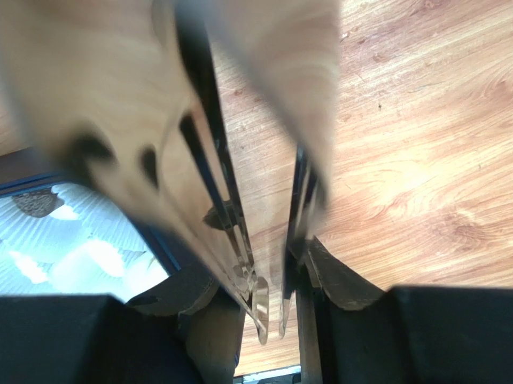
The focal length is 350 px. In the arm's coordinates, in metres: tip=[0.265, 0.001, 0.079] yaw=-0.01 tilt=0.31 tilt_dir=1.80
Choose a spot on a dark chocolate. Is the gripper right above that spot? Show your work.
Dark chocolate: pixel (38, 202)
Spot straight below the gripper: (275, 159)
Gap right in the picture ≈ -0.149 m
Gap up in the picture ≈ -0.026 m
Picture right, in the arm's axes = (cos(yaw), sin(yaw)) = (cos(-0.01), sin(-0.01)) = (1.000, -0.010)
Picture up, in the arm's axes = (-sin(yaw), cos(yaw)) = (0.010, 1.000)
Move = gap right × picture right + gap up × picture up = -0.149 × (1.000, -0.010) + (-0.026) × (0.010, 1.000) = (-0.149, -0.025) m
Target = tip + move = (0.265, 0.001) + (-0.149, -0.025) = (0.116, -0.024) m
Distance to move = √((-0.149)² + (-0.025)²) = 0.151 m
Lined up (within 0.02 m)? 0.151 ≥ 0.02, so no
